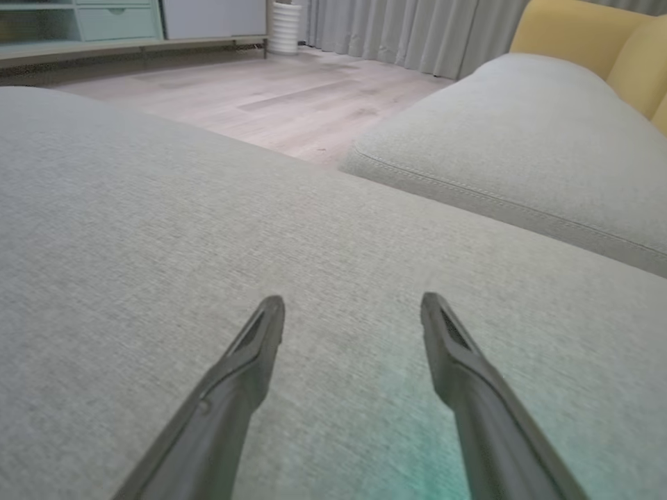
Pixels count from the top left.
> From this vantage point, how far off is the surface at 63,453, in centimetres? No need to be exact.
Depth: 9 centimetres.
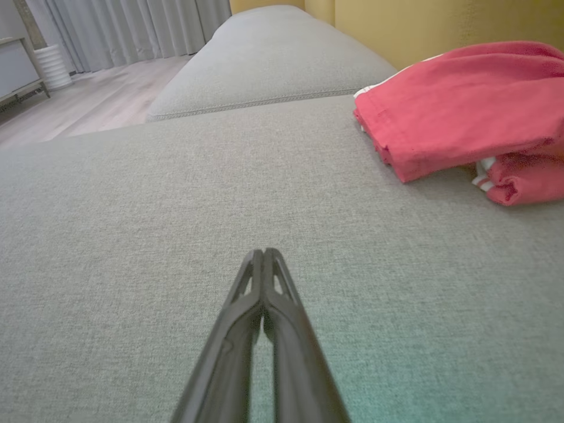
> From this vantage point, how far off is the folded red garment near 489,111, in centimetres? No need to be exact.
Depth: 21 centimetres.
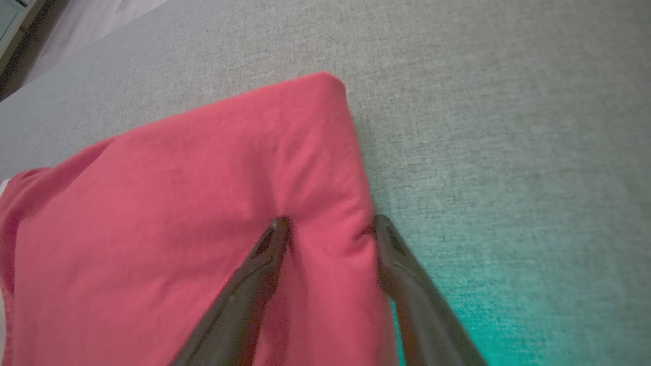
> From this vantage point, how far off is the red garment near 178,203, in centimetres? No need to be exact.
Depth: 10 centimetres.
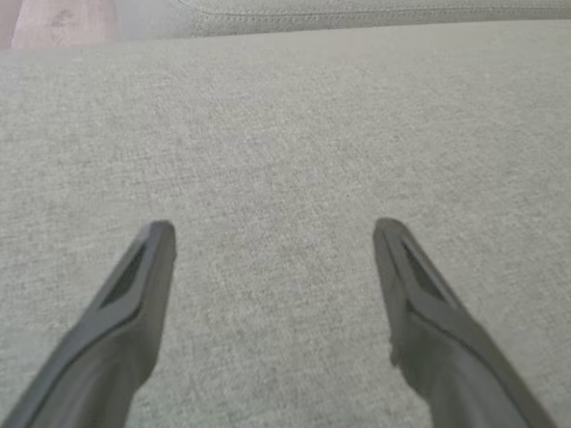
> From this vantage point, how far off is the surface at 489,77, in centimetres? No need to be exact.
Depth: 28 centimetres.
